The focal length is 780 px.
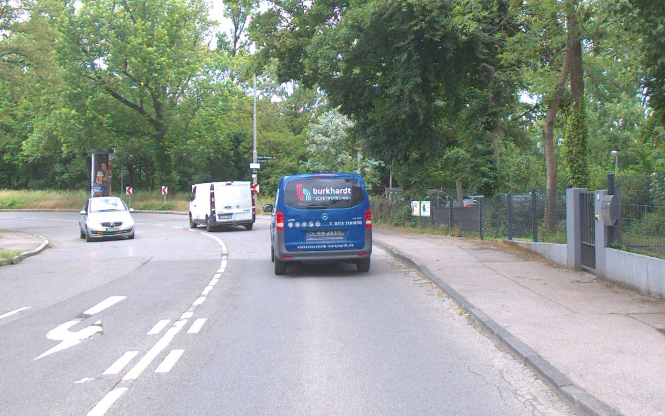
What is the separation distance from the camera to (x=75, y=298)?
1237 cm

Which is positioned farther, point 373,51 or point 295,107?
point 295,107

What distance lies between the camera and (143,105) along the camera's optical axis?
5515 centimetres

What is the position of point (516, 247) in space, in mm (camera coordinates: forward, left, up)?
(18276, -4338, -880)

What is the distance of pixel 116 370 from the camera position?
7.01m

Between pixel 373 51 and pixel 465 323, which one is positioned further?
pixel 373 51

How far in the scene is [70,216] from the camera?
4932 cm

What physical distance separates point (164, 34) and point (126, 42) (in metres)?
2.63

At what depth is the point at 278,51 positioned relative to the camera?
99.7 feet

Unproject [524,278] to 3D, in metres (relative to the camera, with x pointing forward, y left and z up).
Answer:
(12.62, -3.12, -1.09)

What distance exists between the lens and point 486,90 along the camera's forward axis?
26.5m

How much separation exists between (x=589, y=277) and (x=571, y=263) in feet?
5.13

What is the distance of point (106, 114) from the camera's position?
51042mm

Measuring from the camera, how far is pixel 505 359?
7.20m

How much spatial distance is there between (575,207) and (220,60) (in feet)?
146

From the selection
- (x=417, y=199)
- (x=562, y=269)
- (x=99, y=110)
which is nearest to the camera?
(x=562, y=269)

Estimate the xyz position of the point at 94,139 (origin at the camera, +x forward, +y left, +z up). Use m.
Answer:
(53.57, 16.20, 4.43)

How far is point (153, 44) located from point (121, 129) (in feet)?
25.1

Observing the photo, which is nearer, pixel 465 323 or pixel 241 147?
pixel 465 323

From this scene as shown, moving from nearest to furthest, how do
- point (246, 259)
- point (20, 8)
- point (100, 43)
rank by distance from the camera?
point (246, 259), point (20, 8), point (100, 43)

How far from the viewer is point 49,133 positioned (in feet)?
188

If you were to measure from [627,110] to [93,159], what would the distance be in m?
39.0

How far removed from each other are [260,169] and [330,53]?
29.2 metres
